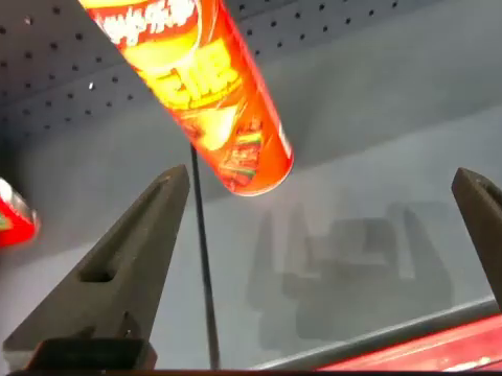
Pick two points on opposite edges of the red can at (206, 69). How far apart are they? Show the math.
Actual size ≈ 6.0 cm
Opposite edges: (163, 104), (244, 40)
Size in pixels = √((244 − 163)² + (104 − 40)²) = 103 px
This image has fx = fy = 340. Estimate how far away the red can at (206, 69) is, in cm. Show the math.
Depth = focal length × actual size / size in pixels = 340 × 6.0 / 103 = 19.8 cm
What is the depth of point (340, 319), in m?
0.22
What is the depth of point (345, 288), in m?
0.23
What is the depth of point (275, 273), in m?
0.25
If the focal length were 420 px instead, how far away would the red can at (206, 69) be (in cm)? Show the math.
Depth = focal length × actual size / size in pixels = 420 × 6.0 / 103 = 24.5 cm
